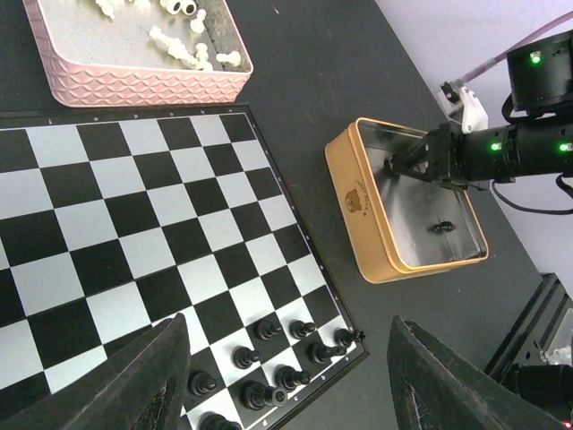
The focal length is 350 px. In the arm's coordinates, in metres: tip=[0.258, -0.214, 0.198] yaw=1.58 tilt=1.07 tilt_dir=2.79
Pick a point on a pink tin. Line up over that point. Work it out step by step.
Pink tin: at (112, 54)
Going straight down, the gripper lands at: (147, 380)
Gap right in the picture: about -0.086 m
Gap up in the picture: about 0.270 m
Picture right, in the arm's axes = (cos(yaw), sin(yaw)) = (cos(1.58), sin(1.58)) = (-0.009, 1.000)
Picture up, in the arm's axes = (-sin(yaw), cos(yaw)) = (-1.000, -0.009)
Move = gap right * picture right + gap up * picture up = -0.086 * (-0.009, 1.000) + 0.270 * (-1.000, -0.009) = (-0.269, -0.088) m
Goal = tip + move = (0.258, -0.214) + (-0.269, -0.088) = (-0.011, -0.302) m
Length of the move = sqrt((-0.269)^2 + (-0.088)^2) = 0.283 m
Lined up to begin with (within 0.02 m)? 0.283 >= 0.02, so no
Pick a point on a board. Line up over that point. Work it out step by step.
Board: at (146, 215)
Going straight down, the gripper lands at: (147, 380)
Gap right in the picture: about -0.024 m
Gap up in the picture: about 0.112 m
Picture right, in the arm's axes = (cos(yaw), sin(yaw)) = (cos(1.58), sin(1.58)) = (-0.009, 1.000)
Picture up, in the arm's axes = (-sin(yaw), cos(yaw)) = (-1.000, -0.009)
Move = gap right * picture right + gap up * picture up = -0.024 * (-0.009, 1.000) + 0.112 * (-1.000, -0.009) = (-0.112, -0.025) m
Goal = tip + move = (0.258, -0.214) + (-0.112, -0.025) = (0.146, -0.239) m
Length of the move = sqrt((-0.112)^2 + (-0.025)^2) = 0.115 m
Lined up to begin with (within 0.02 m)? 0.115 >= 0.02, so no
